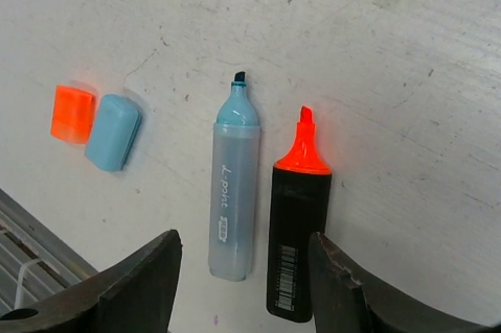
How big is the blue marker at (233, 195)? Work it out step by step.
True span ≈ 10.2 cm
Endpoints: (230, 280), (239, 72)
Span in the image = √((239 − 230)² + (280 − 72)²) = 208 px
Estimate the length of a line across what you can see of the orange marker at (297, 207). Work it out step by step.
True span ≈ 9.8 cm
Endpoints: (283, 318), (311, 111)
Span in the image = √((311 − 283)² + (318 − 111)²) = 209 px
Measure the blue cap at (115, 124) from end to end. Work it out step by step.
True span ≈ 4.2 cm
Endpoints: (101, 168), (125, 97)
Span in the image = √((125 − 101)² + (168 − 97)²) = 75 px
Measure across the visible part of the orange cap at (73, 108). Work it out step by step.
True span ≈ 3.2 cm
Endpoints: (69, 142), (76, 89)
Span in the image = √((76 − 69)² + (142 − 89)²) = 53 px
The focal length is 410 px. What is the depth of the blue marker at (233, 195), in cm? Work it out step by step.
Depth = focal length × true span ÷ span in the image = 410 × 10.2 ÷ 208 = 20.1 cm
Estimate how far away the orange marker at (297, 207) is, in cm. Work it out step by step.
Depth = focal length × true span ÷ span in the image = 410 × 9.8 ÷ 209 = 19.2 cm
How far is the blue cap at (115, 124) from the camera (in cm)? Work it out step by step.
Depth = focal length × true span ÷ span in the image = 410 × 4.2 ÷ 75 = 23.0 cm
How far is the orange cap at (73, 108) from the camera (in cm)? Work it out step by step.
Depth = focal length × true span ÷ span in the image = 410 × 3.2 ÷ 53 = 24.8 cm
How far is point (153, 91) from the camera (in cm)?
22.9
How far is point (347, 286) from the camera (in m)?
0.094
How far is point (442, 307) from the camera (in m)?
0.173
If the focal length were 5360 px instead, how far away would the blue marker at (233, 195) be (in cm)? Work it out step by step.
Depth = focal length × true span ÷ span in the image = 5360 × 10.2 ÷ 208 = 262.8 cm
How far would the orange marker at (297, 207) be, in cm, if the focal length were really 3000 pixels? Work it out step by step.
Depth = focal length × true span ÷ span in the image = 3000 × 9.8 ÷ 209 = 140.7 cm
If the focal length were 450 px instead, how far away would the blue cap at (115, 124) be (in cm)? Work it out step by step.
Depth = focal length × true span ÷ span in the image = 450 × 4.2 ÷ 75 = 25.2 cm
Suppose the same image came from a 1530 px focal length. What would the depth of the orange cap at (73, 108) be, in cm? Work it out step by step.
Depth = focal length × true span ÷ span in the image = 1530 × 3.2 ÷ 53 = 92.4 cm
